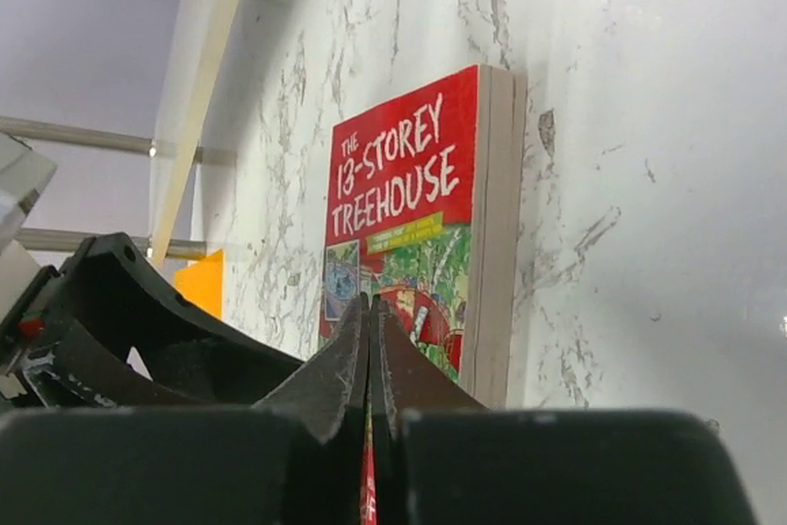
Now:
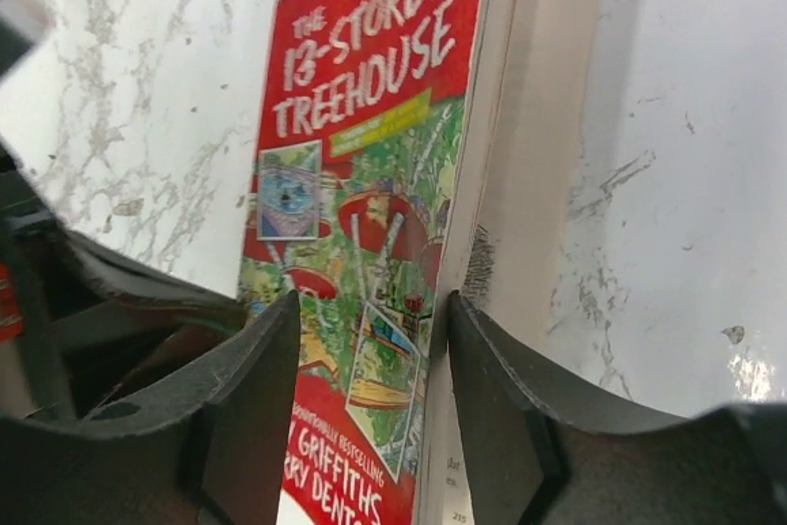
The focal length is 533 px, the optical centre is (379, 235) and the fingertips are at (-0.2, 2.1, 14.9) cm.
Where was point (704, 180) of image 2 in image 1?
[665, 235]
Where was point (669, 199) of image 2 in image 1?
[633, 259]
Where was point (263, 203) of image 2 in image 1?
[327, 290]
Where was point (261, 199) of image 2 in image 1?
[326, 286]
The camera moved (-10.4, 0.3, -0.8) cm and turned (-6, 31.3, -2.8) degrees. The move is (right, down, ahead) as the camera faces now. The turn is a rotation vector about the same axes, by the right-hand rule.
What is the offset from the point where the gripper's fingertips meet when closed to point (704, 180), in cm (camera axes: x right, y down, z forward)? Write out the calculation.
Same point in image 1: (665, 235)
Lens distortion: small
Without the rotation = (665, 235) rotated by (6, -31.3, 2.8) degrees = (352, 187)
Disparity in x = 352 - 704 = -352 px
Pixels from centre = 352 - 379 = -27 px
Depth = (focal length × move right - pixels from centre × move ahead) / disparity = (533 × (-10.4) - (-27) × (-0.8)) / (-352) = (-5543.2 - 21.6) / (-352) = -5564.8 / (-352) = 15.8 cm
Right of the camera ≈ 9.8 cm
Down from the camera ≈ -1.7 cm
Offset = (right, down, depth) - fingertips = (9.8, -1.7, 15.8) - (-0.2, 2.1, 14.9) = (10.0, -3.8, 0.9) cm
Between the fingers? no
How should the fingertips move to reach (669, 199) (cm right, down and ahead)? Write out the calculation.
Same point in image 1: (633, 259)
Lens distortion: small
Without the rotation = (633, 259) rotated by (6, -31.3, 2.8) degrees = (325, 207)
Disparity in x = 325 - 669 = -344 px
Pixels from centre = 325 - 379 = -54 px
Depth = (focal length × move right - pixels from centre × move ahead) / disparity = (533 × (-10.4) - (-54) × (-0.8)) / (-344) = (-5543.2 - 43.2) / (-344) = -5586.4 / (-344) = 16.2 cm
Right of the camera = (x - centre x) × depth / focal length = (669 - 379) × 16.2 / 533 = 8.8 cm
Down from the camera = (y - centre y) × depth / focal length = (199 - 235) × 16.2 / 533 = -1.1 cm
Offset = (right, down, depth) - fingertips = (8.8, -1.1, 16.2) - (-0.2, 2.1, 14.9) = (9.0, -3.2, 1.3) cm
Between the fingers? no
